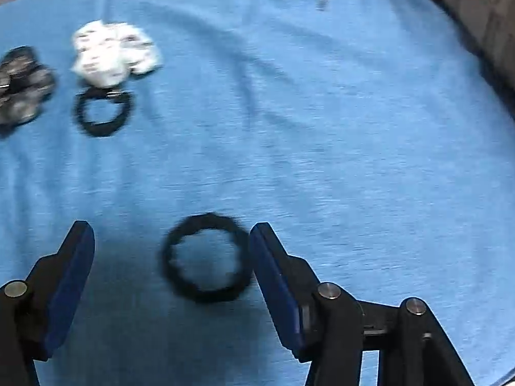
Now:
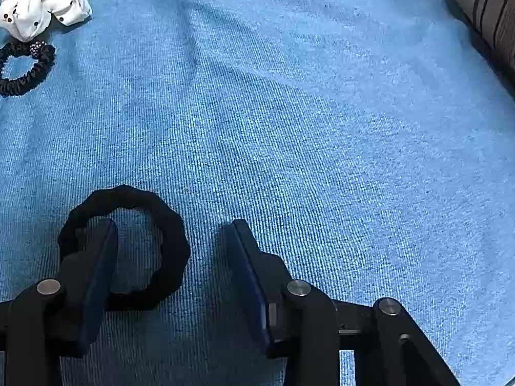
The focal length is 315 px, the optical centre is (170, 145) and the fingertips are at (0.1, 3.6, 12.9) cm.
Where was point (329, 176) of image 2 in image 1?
[359, 202]
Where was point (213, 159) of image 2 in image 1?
[272, 191]
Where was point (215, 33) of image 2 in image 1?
[267, 84]
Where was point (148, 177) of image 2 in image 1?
[226, 205]
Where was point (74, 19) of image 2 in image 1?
[146, 69]
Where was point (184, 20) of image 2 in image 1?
[239, 72]
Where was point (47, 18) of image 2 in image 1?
[125, 69]
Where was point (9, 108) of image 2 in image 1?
[99, 148]
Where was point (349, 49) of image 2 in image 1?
[374, 94]
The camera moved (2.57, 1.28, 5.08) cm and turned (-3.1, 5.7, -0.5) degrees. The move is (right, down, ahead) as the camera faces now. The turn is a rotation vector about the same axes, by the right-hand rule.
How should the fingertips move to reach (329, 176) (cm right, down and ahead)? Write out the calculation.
Same point in image 1: (359, 202)
Lens distortion: too large to triangulate
Estimated depth ≈ 13.6 cm
Right of the camera ≈ 7.6 cm
Down from the camera ≈ 1.5 cm
From the fingertips = (right, down, depth) - fingertips = (7.6, 1.5, 13.6) - (0.1, 3.6, 12.9) = (7.5, -2.1, 0.7) cm
Is that point where the fingertips would close? no
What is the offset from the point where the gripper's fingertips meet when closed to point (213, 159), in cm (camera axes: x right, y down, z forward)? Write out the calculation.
Same point in image 1: (272, 191)
Lens distortion: too large to triangulate
Estimated depth ≈ 15.0 cm
Right of the camera = (x - centre x) × depth / focal length = (213 - 170) × 15.0 / 315 = 2.0 cm
Down from the camera = (y - centre y) × depth / focal length = (159 - 145) × 15.0 / 315 = 0.7 cm
From the fingertips = (right, down, depth) - fingertips = (2.0, 0.7, 15.0) - (0.1, 3.6, 12.9) = (1.9, -2.9, 2.1) cm
Is that point where the fingertips would close? no
